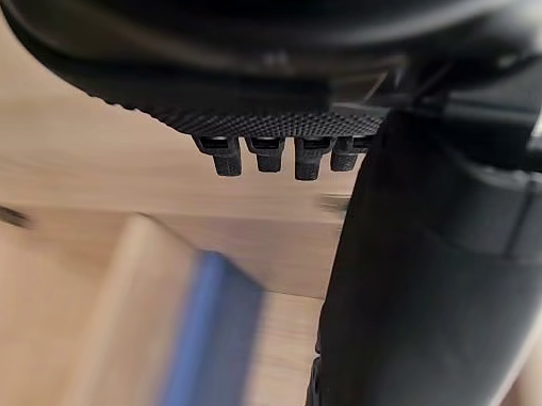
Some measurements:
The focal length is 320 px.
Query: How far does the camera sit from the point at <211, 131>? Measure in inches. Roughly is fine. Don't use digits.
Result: Three inches
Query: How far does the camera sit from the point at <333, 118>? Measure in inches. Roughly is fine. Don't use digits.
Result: Three inches
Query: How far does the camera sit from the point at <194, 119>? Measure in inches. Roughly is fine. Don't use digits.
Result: Three inches
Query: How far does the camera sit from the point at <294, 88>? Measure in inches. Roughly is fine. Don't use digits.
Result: Two inches
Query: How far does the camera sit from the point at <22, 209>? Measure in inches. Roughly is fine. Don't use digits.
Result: Nineteen inches
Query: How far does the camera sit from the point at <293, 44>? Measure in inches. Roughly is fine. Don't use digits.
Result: Two inches
